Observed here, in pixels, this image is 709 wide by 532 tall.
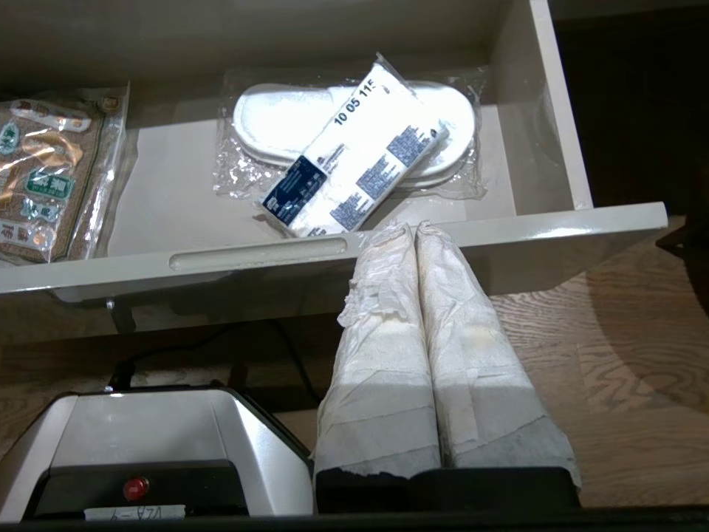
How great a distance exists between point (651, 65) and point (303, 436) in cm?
97.5

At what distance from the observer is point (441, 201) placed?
51.2 cm

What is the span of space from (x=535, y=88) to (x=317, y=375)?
0.607m

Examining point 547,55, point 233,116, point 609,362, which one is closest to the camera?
point 547,55

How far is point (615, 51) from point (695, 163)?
27.2cm

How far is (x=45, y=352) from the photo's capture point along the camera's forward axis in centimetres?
90.0

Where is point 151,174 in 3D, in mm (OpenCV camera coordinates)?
(-233, -105, 557)

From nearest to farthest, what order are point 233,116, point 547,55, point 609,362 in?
point 547,55
point 233,116
point 609,362

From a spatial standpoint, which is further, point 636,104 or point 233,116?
point 636,104

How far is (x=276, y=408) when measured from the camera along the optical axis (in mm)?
837

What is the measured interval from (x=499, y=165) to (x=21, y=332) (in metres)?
0.499

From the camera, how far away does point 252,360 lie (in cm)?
86.1

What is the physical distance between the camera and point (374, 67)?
45.7 centimetres

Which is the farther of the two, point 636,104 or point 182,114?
point 636,104

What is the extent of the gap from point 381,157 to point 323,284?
6.55 inches

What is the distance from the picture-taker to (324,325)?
2.857 ft

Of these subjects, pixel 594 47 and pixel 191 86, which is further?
pixel 594 47

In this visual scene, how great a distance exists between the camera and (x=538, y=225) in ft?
0.978

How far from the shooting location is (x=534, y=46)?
1.290ft

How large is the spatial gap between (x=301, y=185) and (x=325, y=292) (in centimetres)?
14.8

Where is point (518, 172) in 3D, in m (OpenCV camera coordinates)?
(0.169, -0.095, 0.478)

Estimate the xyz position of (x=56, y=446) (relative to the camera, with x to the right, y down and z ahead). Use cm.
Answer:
(-41.1, 25.0, 66.5)

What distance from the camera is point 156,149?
1.844 ft
